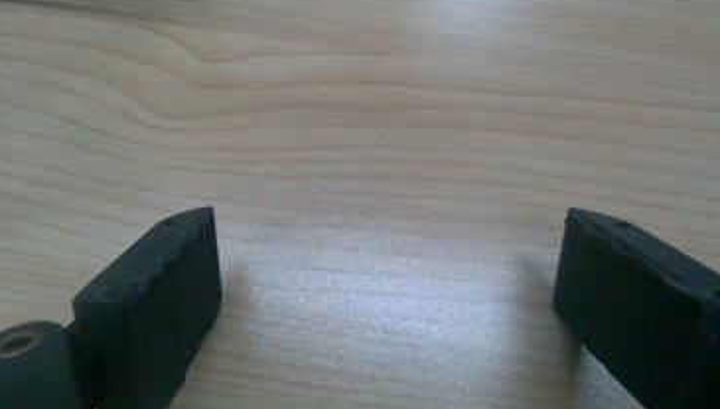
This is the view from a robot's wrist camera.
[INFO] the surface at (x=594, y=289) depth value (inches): 3.2
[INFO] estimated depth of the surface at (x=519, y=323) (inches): 4.2
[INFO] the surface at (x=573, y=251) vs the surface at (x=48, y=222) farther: surface at (x=48, y=222)
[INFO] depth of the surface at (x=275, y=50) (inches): 5.8
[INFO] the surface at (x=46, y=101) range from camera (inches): 5.2
